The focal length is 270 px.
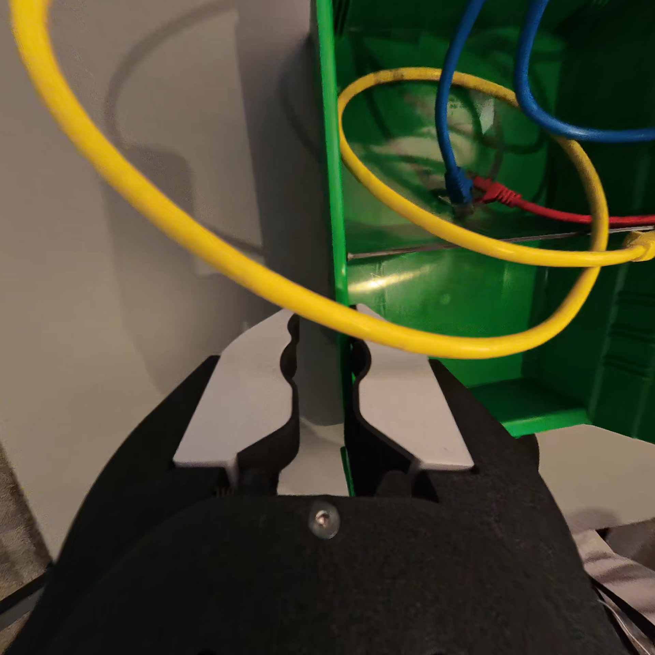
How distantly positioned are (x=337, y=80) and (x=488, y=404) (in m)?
0.258

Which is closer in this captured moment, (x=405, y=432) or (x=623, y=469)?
(x=405, y=432)

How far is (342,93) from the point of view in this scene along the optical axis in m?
0.159

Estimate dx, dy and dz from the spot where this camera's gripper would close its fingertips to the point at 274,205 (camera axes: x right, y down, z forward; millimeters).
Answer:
(-36, -76, 46)

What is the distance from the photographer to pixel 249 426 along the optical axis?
0.070 meters

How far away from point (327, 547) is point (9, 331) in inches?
10.13

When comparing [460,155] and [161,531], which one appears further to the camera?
[460,155]

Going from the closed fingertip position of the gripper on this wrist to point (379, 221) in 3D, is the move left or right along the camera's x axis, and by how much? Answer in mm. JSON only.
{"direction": "right", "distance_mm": 39}

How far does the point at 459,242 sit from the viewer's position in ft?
0.353

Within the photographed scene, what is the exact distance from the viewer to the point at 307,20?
165 millimetres

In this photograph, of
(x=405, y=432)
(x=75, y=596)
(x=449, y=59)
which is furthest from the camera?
(x=449, y=59)

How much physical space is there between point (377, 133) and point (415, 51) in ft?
0.165

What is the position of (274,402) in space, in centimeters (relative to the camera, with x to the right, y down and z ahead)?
(-1.5, 2.1, 7.7)

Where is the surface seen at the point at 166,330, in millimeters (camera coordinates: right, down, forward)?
(-117, 2, 200)

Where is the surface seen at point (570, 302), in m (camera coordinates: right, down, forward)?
(0.094, -0.010, 0.107)

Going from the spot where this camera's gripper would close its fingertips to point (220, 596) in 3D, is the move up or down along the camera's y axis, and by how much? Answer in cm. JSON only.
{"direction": "down", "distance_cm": 4.9}

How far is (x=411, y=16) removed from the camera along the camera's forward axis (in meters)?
0.160

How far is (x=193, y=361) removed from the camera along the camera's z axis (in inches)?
8.25

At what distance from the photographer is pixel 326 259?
0.204 m

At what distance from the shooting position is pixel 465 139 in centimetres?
19.4

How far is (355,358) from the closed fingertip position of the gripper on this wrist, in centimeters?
4.7

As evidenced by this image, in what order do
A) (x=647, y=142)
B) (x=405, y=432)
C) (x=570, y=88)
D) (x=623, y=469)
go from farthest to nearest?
(x=623, y=469)
(x=570, y=88)
(x=647, y=142)
(x=405, y=432)

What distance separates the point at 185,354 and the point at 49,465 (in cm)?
13.8

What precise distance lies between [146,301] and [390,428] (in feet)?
0.636

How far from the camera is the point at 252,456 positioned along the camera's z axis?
0.212 ft

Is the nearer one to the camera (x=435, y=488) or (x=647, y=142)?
(x=435, y=488)

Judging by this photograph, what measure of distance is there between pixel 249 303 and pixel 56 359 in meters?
0.139
